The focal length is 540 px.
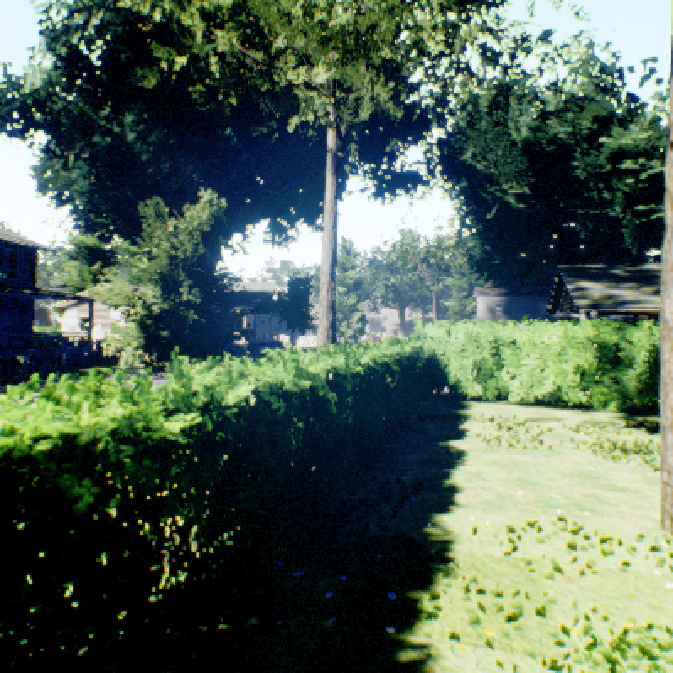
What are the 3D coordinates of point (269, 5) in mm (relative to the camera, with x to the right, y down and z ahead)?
(-2828, -13891, 21235)

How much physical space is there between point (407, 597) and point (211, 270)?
7.42m

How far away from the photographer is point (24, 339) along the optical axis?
38152mm

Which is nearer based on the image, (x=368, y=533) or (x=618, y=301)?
(x=368, y=533)

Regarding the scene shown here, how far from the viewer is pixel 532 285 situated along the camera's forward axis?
6591 centimetres

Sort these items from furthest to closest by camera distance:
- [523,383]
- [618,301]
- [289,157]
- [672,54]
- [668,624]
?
[289,157]
[618,301]
[523,383]
[672,54]
[668,624]

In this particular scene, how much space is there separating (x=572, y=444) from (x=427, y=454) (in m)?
3.81

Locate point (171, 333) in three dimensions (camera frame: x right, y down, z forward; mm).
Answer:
(-3080, -107, 10109)

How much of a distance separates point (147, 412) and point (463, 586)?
4189mm

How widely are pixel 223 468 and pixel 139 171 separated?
2831cm

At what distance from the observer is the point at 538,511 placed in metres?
8.26

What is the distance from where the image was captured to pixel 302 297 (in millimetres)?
49229

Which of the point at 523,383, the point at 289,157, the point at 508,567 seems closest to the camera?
the point at 508,567

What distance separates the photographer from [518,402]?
20.4m

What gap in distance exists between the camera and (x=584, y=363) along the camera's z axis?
18090mm

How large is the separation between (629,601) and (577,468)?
5.49m

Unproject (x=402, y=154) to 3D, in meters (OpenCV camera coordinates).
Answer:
(5.68, -15.82, 45.09)

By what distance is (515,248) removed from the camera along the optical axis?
5188 centimetres

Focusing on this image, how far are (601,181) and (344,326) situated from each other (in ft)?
138

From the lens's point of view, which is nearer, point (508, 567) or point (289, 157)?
point (508, 567)

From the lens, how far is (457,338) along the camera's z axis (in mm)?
21529

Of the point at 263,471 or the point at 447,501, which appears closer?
the point at 263,471

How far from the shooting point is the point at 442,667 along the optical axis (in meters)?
4.57
